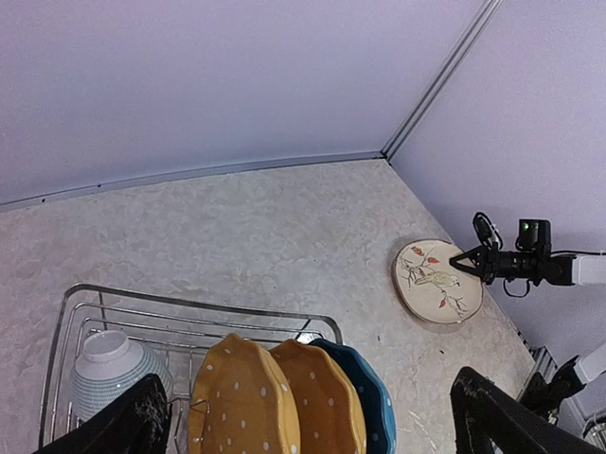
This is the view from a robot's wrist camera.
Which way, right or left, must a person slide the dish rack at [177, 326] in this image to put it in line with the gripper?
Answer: right
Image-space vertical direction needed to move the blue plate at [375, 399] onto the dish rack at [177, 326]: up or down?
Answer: up
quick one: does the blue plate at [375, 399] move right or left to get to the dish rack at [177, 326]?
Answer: left
